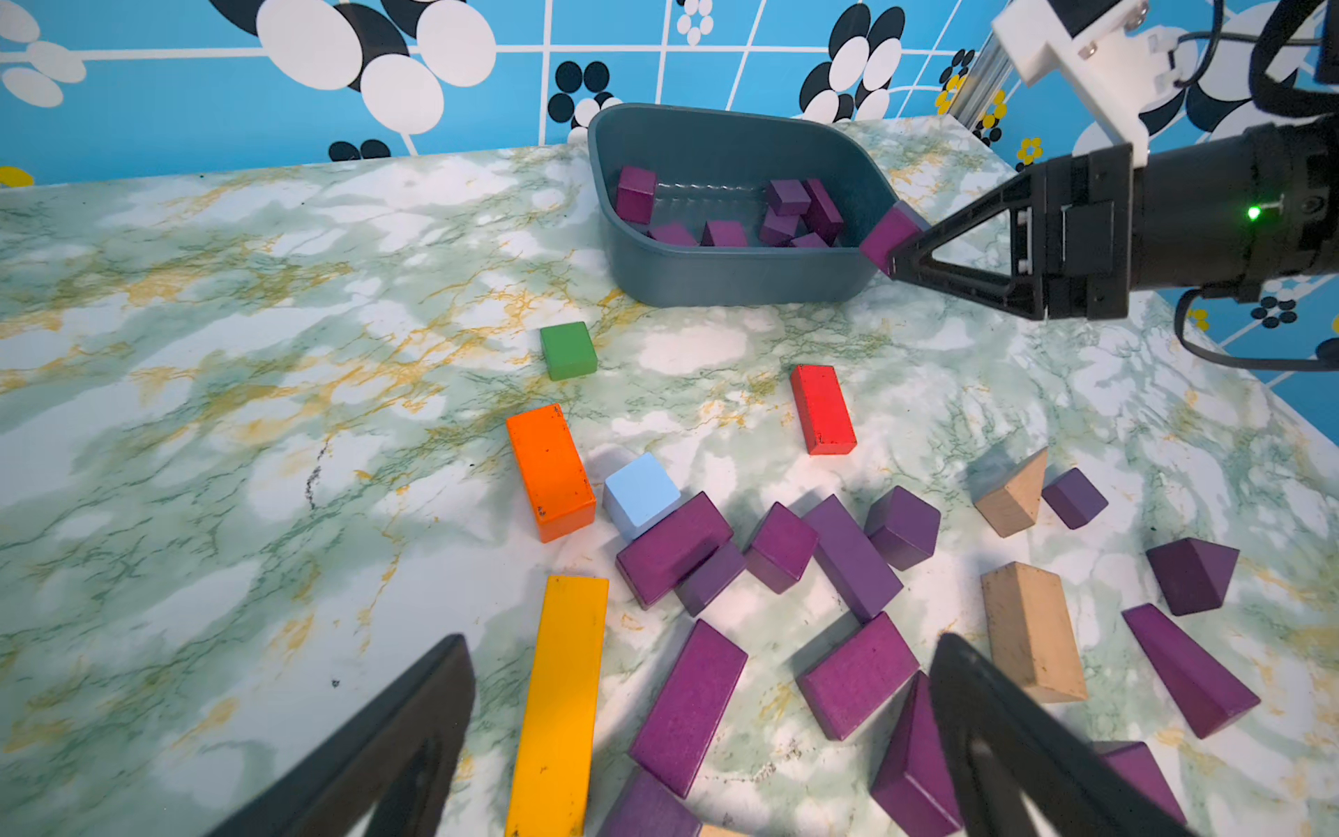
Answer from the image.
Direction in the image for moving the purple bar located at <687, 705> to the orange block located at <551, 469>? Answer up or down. up
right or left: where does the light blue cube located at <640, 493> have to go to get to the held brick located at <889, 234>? right
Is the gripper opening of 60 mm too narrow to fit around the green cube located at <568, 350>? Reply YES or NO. NO.
